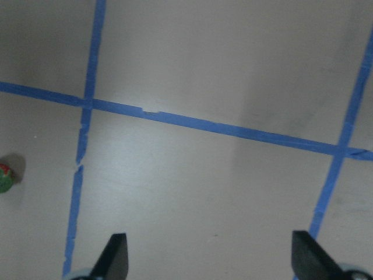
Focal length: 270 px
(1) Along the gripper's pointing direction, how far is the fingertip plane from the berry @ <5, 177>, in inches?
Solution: Approx. 4.6in
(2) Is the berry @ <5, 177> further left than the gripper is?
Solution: Yes
